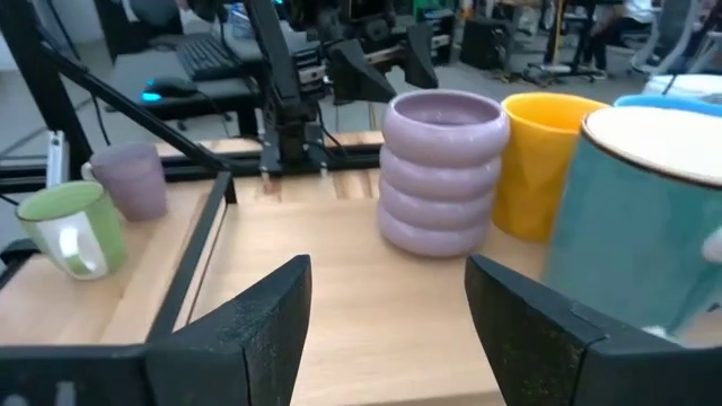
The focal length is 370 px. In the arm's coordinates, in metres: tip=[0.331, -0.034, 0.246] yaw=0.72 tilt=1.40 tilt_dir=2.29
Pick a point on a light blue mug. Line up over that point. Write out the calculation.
Light blue mug: at (635, 257)
Spot straight below the gripper: below the image
Error right in the image ≈ 0.123 m
Error up in the image ≈ 0.052 m
Image right, in the arm's axes = (cos(yaw), sin(yaw)) = (cos(0.72), sin(0.72)) = (0.752, 0.659)
Image up, in the arm's axes = (-sin(yaw), cos(yaw)) = (-0.659, 0.752)
Move = error right · image right + error up · image up = 0.123 · (0.752, 0.659) + 0.052 · (-0.659, 0.752) = (0.058, 0.120) m
Target = tip + move = (0.331, -0.034) + (0.058, 0.120) = (0.389, 0.086) m
Distance to move = √(0.058² + 0.120²) = 0.133 m
Lined up already (within 0.02 m)? 0.133 ≥ 0.02, so no
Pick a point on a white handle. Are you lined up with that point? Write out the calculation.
White handle: at (713, 243)
Spot straight below the gripper: below the image
Error right in the image ≈ 0.137 m
Error up in the image ≈ 0.037 m
Image right, in the arm's axes = (cos(yaw), sin(yaw)) = (cos(0.72), sin(0.72)) = (0.752, 0.659)
Image up, in the arm's axes = (-sin(yaw), cos(yaw)) = (-0.659, 0.752)
Move = error right · image right + error up · image up = 0.137 · (0.752, 0.659) + 0.037 · (-0.659, 0.752) = (0.079, 0.118) m
Target = tip + move = (0.331, -0.034) + (0.079, 0.118) = (0.410, 0.084) m
Distance to move = √(0.079² + 0.118²) = 0.142 m
Lined up (within 0.02 m)? 0.142 ≥ 0.02, so no
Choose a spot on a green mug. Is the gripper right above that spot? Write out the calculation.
Green mug: at (65, 214)
Spot straight below the gripper: below the image
Error right in the image ≈ -0.331 m
Error up in the image ≈ 0.252 m
Image right, in the arm's axes = (cos(yaw), sin(yaw)) = (cos(0.72), sin(0.72)) = (0.752, 0.659)
Image up, in the arm's axes = (-sin(yaw), cos(yaw)) = (-0.659, 0.752)
Move = error right · image right + error up · image up = -0.331 · (0.752, 0.659) + 0.252 · (-0.659, 0.752) = (-0.415, -0.029) m
Target = tip + move = (0.331, -0.034) + (-0.415, -0.029) = (-0.084, -0.063) m
Distance to move = √((-0.415)² + (-0.029)²) = 0.416 m
Lined up (within 0.02 m)? 0.416 ≥ 0.02, so no
